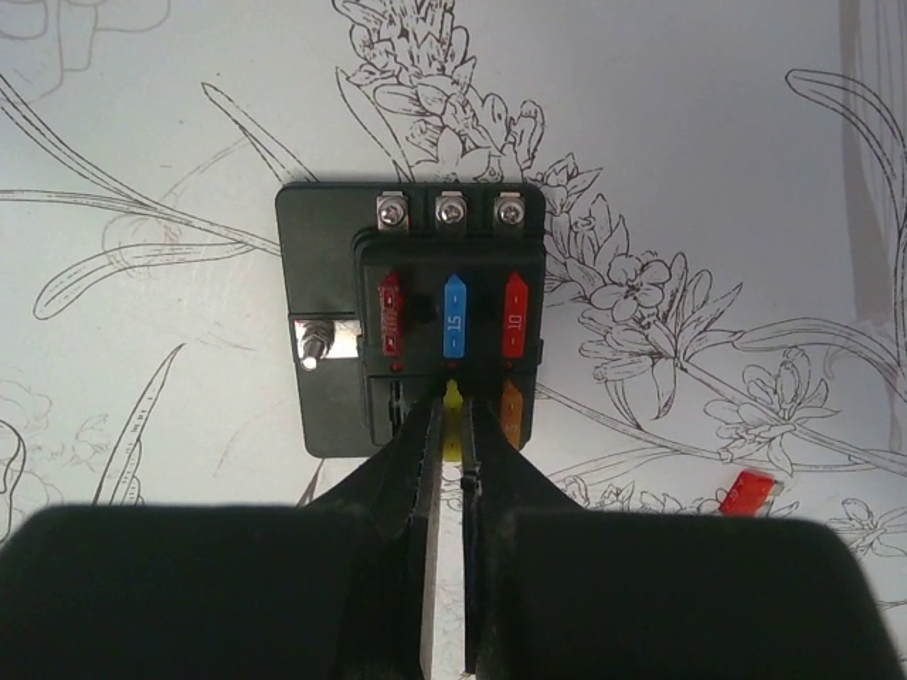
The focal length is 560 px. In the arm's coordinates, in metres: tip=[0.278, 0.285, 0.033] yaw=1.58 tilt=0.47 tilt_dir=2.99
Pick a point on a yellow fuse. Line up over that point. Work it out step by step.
Yellow fuse: pixel (454, 395)
Spot straight below the gripper: (433, 368)
Error right in the image ≈ 0.005 m
Error up in the image ≈ 0.006 m, ignoring height (the point only appears below the landing spot because of the viewpoint)
Image right, in the arm's axes = (cos(yaw), sin(yaw)) = (cos(1.58), sin(1.58)) = (-0.009, 1.000)
Image up, in the arm's axes = (-sin(yaw), cos(yaw)) = (-1.000, -0.009)
Move = error right × image right + error up × image up = 0.005 × (-0.009, 1.000) + 0.006 × (-1.000, -0.009) = (-0.006, 0.005) m
New position = tip + move = (0.278, 0.285) + (-0.006, 0.005) = (0.272, 0.290) m
Length of the move = √((-0.006)² + 0.005²) = 0.008 m
Lined up already (within 0.02 m)? 0.008 < 0.02, so yes
